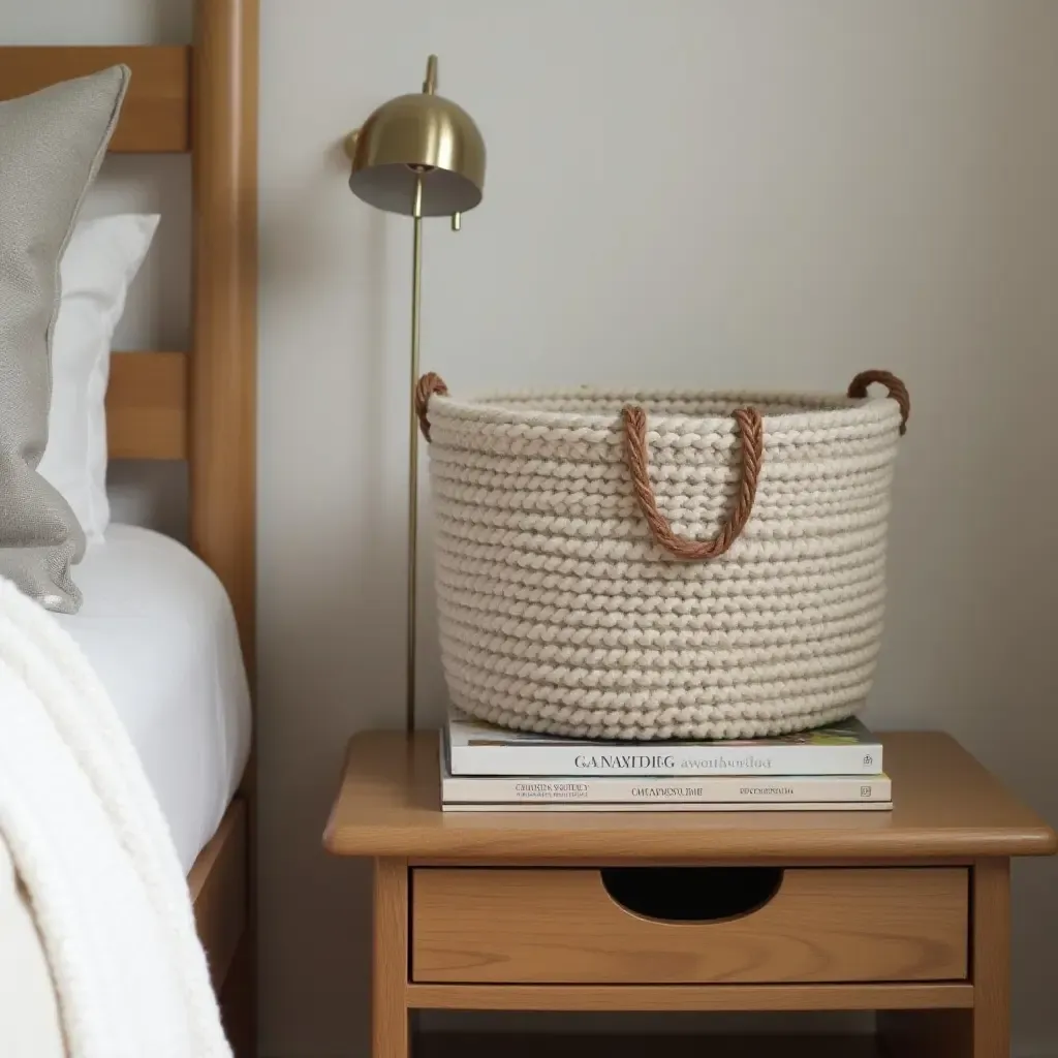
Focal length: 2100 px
Distance of the hardcover book at pixel 660,789 from the lens? Tell me briefly.
Approximately 1.29m.

I want to know how far the white pillow at pixel 89,356 is from the camera. Answer in a sentence.
It's roughly 1.44m from the lens.

Straight-line distance, the cream knitted basket at pixel 662,558 to the hardcover book at pixel 660,789? Tell me briefly.
0.14m or so.

Can you tell if the surface at 267,135 is closer to the camera than the cream knitted basket? Reply YES or NO.
NO

